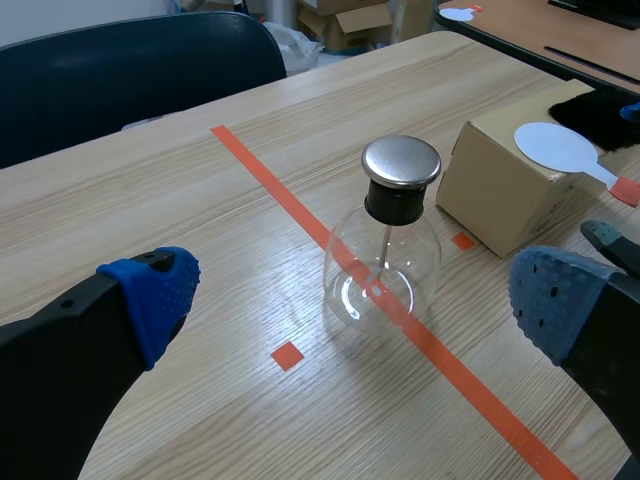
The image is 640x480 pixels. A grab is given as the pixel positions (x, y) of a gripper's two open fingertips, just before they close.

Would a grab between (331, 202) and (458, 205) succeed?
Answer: Yes

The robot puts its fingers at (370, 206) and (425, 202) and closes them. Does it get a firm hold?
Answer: No

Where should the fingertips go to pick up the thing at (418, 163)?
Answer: [[342, 188], [444, 201]]

